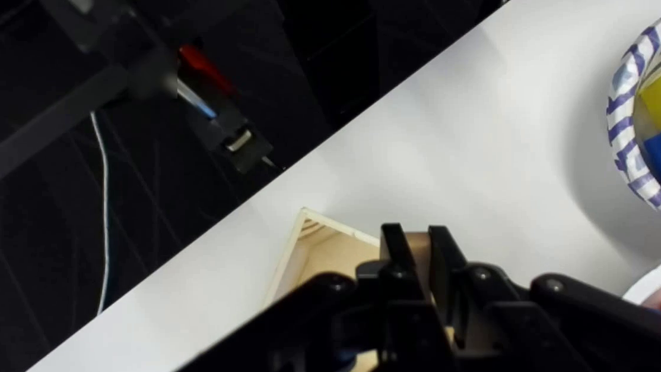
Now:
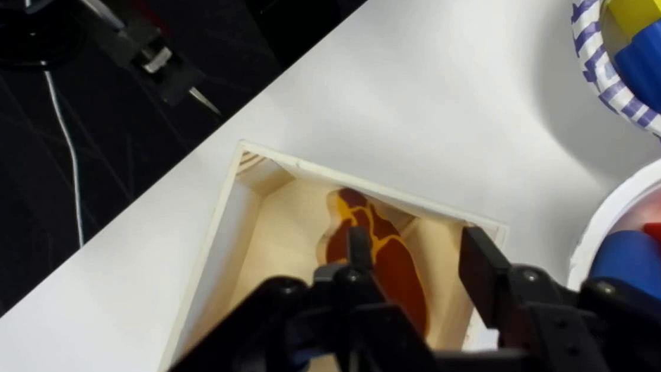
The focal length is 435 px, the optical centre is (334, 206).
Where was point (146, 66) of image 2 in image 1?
[229, 147]
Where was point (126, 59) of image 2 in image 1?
[215, 142]
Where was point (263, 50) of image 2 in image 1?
[290, 69]
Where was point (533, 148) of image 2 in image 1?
[563, 221]
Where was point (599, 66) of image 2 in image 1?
[630, 158]
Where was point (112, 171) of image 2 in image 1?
[137, 177]
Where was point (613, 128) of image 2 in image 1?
[639, 207]
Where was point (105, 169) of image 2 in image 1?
[131, 175]
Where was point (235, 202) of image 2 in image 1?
[292, 262]
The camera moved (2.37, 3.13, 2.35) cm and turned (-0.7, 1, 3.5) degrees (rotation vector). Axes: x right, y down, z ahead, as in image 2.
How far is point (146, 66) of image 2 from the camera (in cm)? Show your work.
Match in image 1: (229, 147)
Lens distortion: small
With the camera's turn undone = (229, 147) rotated by (0.7, -1, -3.5) degrees = (217, 148)
Disparity in y = 148 − 66 = 82 px
Pixels from centre = 148 − 206 = -58 px
Depth = (focal length × move down − pixels from centre × move ahead) / disparity = (435 × 3.13 − (-58) × 2.35) / 82 = (1361.55 − (-136.3)) / 82 = 1497.85 / 82 = 18.3 cm
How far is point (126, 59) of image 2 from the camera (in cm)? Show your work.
Match in image 1: (215, 142)
Lens distortion: small
With the camera's turn undone = (215, 142) rotated by (0.7, -1, -3.5) degrees = (203, 144)
Disparity in y = 144 − 59 = 85 px
Pixels from centre = 144 − 206 = -62 px
Depth = (focal length × move down − pixels from centre × move ahead) / disparity = (435 × 3.13 − (-62) × 2.35) / 85 = (1361.55 − (-145.7)) / 85 = 1507.25 / 85 = 17.7 cm
